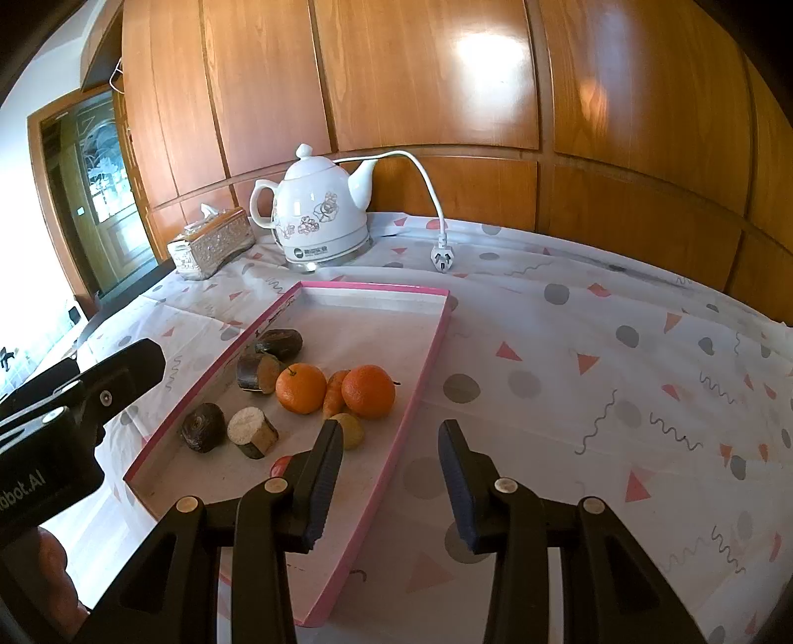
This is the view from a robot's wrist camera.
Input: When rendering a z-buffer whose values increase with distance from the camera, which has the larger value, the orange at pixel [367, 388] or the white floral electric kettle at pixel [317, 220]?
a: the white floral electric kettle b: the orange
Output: a
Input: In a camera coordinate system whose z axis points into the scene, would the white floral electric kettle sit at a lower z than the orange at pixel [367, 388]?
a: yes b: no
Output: b
